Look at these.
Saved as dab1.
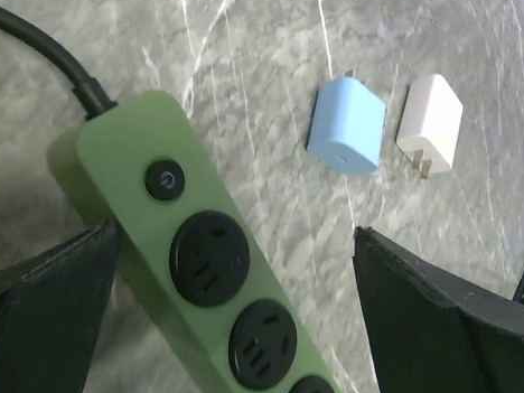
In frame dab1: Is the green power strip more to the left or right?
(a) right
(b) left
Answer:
b
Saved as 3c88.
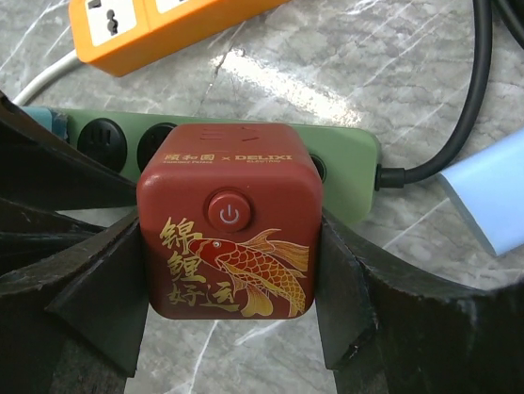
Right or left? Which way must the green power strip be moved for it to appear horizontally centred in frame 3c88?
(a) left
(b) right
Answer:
a
